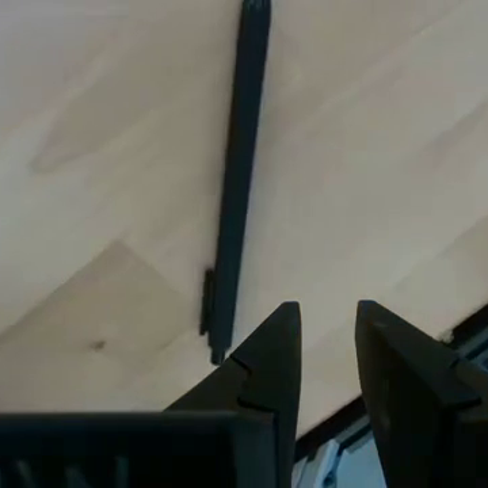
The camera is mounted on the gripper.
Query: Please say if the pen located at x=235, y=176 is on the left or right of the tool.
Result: Left
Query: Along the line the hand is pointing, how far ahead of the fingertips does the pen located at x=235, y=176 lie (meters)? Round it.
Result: 0.06 meters
